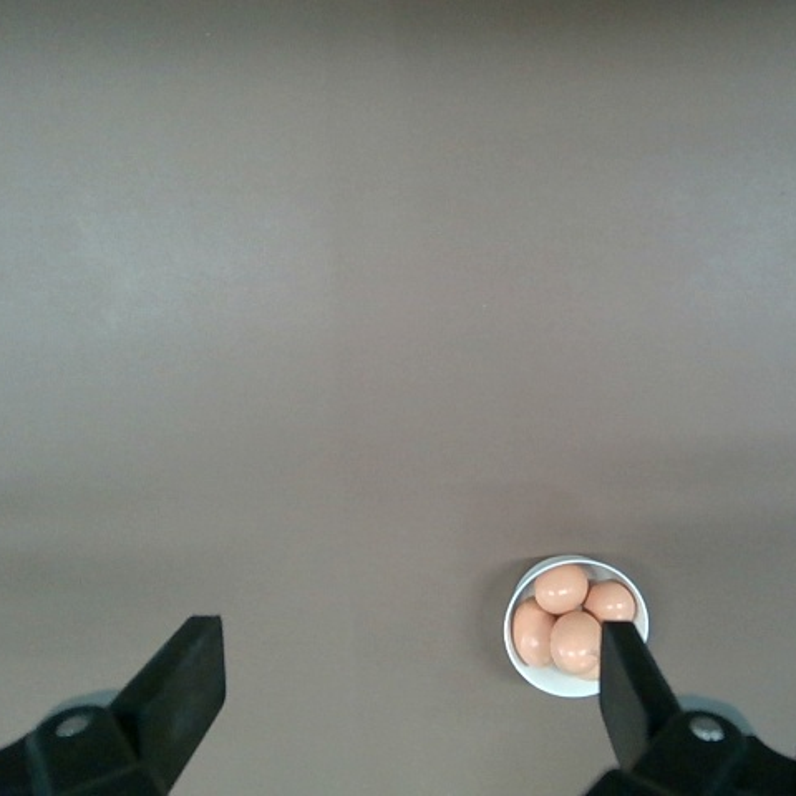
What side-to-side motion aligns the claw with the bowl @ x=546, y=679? Right: 0.085 metres
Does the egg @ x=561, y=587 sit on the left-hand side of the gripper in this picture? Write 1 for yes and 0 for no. 0
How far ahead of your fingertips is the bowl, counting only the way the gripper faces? 0.338 metres
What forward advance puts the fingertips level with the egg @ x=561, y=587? 0.336 metres
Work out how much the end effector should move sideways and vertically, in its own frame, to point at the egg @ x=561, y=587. Right: 0.095 metres; down: 0.130 metres
